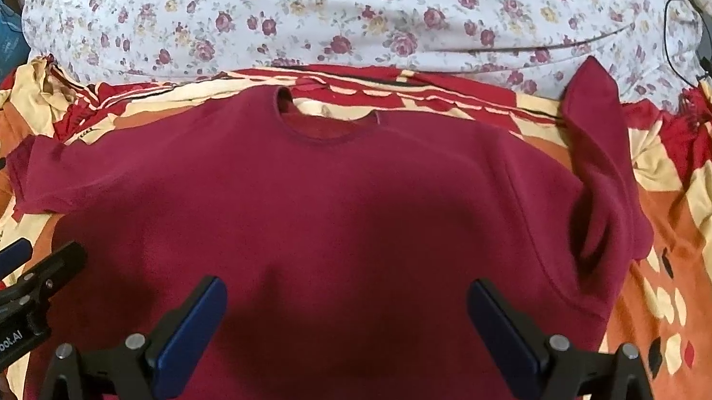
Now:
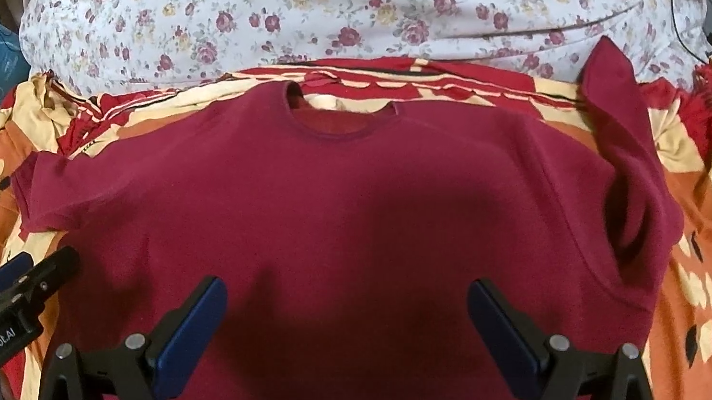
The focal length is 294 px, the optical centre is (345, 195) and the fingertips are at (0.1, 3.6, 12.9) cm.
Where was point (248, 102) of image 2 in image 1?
[241, 102]
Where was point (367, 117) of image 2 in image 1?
[350, 124]
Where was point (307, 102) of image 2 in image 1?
[295, 107]
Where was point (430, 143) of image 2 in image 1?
[405, 152]
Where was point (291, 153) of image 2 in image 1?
[278, 153]
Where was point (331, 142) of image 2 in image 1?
[318, 146]
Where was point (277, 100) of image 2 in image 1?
[268, 103]
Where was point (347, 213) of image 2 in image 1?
[335, 217]
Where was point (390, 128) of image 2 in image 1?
[372, 137]
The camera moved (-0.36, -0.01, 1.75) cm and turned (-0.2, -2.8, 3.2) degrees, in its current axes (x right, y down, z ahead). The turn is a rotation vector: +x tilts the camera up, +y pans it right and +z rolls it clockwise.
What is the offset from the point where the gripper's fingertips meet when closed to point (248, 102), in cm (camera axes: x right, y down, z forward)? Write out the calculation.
Match in image 1: (241, 102)
Lens distortion: small
Without the rotation = (241, 102) rotated by (0.2, 2.8, -3.2) degrees = (252, 108)
Disparity in y = 108 - 102 = 6 px, too small to triangulate
Estimated depth ~ 20.0 cm
Right of the camera ~ -7.1 cm
Down from the camera ~ -6.9 cm
From the fingertips = (right, down, depth) - fingertips = (-7.1, -6.9, 20.0) - (0.1, 3.6, 12.9) = (-7.2, -10.5, 7.1) cm
If I closed now, would that point be between the fingertips? no
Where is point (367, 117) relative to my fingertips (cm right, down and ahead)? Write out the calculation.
Match in image 1: (350, 124)
Lens distortion: small
Without the rotation = (350, 124) rotated by (0.2, 2.8, -3.2) degrees = (360, 122)
Disparity in x = 360 - 367 = -7 px, too small to triangulate
Estimated depth ~ 17.9 cm
Right of the camera ~ 1.4 cm
Down from the camera ~ -4.9 cm
From the fingertips = (right, down, depth) - fingertips = (1.4, -4.9, 17.9) - (0.1, 3.6, 12.9) = (1.3, -8.5, 5.0) cm
If I closed now, would that point be between the fingertips? no
